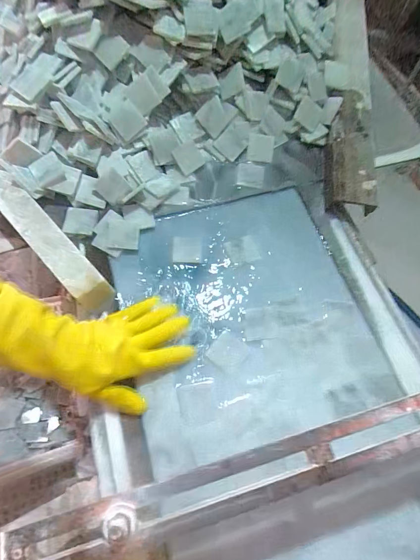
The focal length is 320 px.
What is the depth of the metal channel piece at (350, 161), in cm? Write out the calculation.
Endpoints: (352, 89), (352, 204)
Physical size ≈ 21.2 cm
Size in pixels = 204 − 89 = 115 px
Distance from the camera = focal length × physical size / size in pixels = 320 × 21.2 / 115 = 59.0 cm
